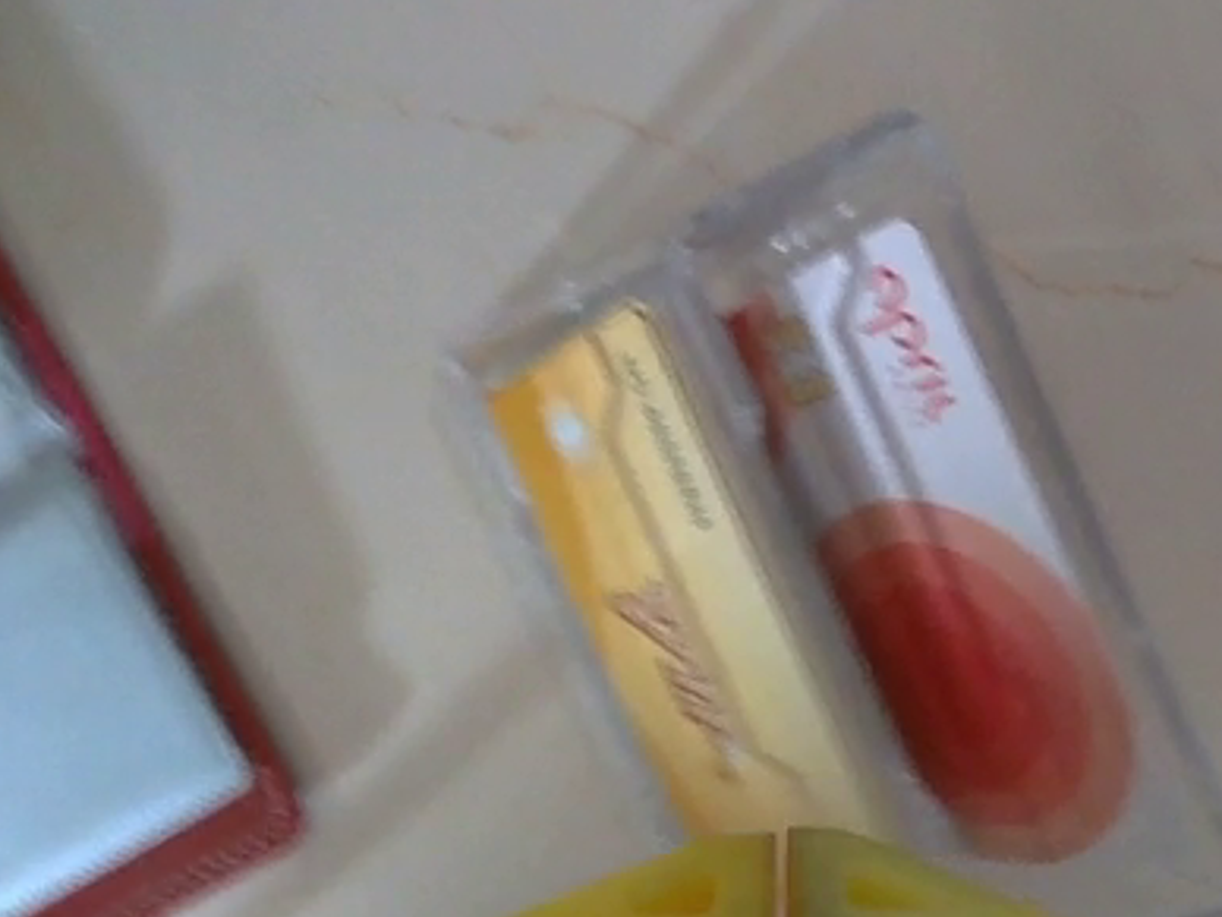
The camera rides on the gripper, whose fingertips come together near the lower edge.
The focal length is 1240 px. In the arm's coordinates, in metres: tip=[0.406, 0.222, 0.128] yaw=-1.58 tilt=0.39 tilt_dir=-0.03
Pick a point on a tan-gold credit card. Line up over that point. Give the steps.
Tan-gold credit card: at (662, 553)
Going straight down, the gripper lands at: (776, 672)
Error right in the picture: about -0.016 m
Error up in the picture: about 0.014 m
Picture right, in the arm's axes = (cos(yaw), sin(yaw)) = (cos(-1.58), sin(-1.58)) = (-0.009, -1.000)
Picture up, in the arm's axes = (-sin(yaw), cos(yaw)) = (1.000, -0.009)
Move = error right * picture right + error up * picture up = -0.016 * (-0.009, -1.000) + 0.014 * (1.000, -0.009) = (0.014, 0.016) m
Goal = tip + move = (0.406, 0.222) + (0.014, 0.016) = (0.420, 0.238) m
Distance to move = sqrt(0.014^2 + 0.016^2) = 0.021 m
Lined up before moving (within 0.02 m)? 0.021 >= 0.02, so no
